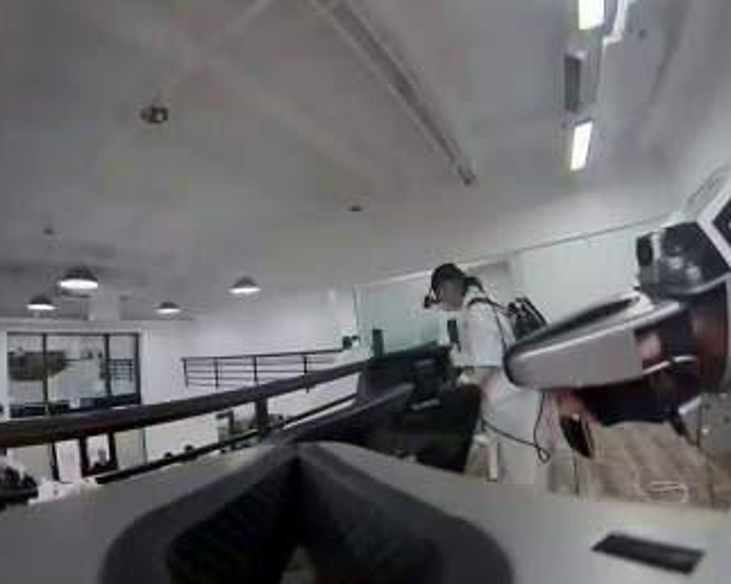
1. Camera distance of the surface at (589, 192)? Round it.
4.59m
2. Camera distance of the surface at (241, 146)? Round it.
3.31m
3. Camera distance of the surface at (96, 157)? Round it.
2.70m
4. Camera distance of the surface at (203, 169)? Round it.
3.52m
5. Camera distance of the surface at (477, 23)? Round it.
2.24m
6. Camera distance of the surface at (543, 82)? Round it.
3.04m
